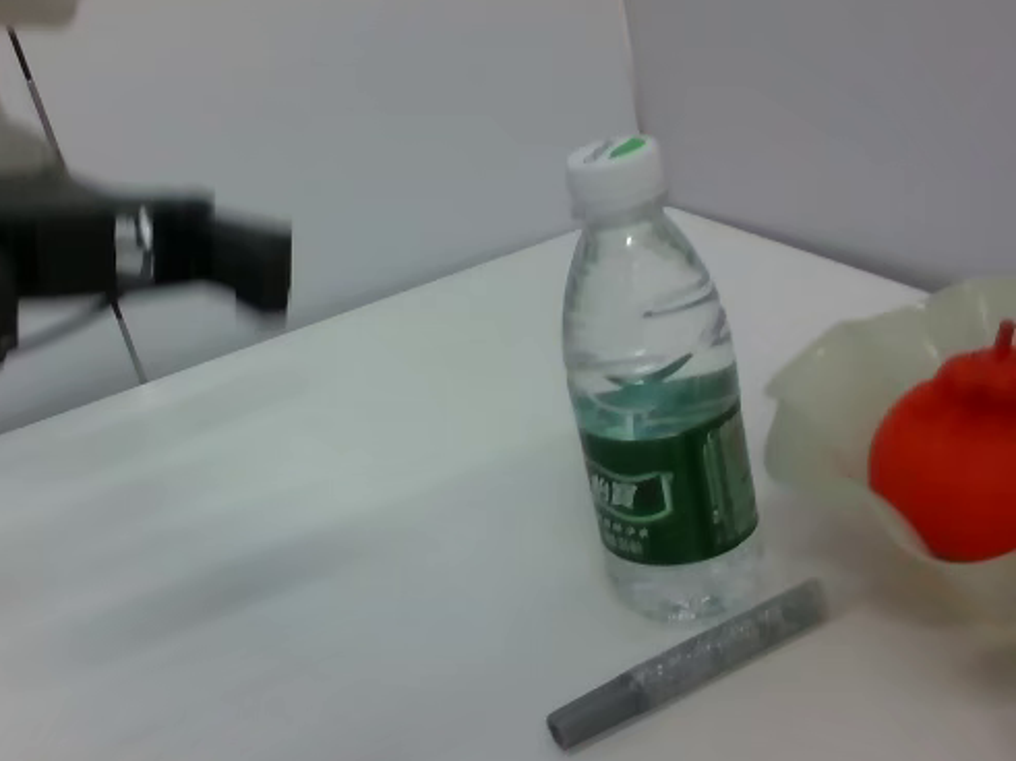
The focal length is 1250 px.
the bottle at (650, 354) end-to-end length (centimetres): 17.9
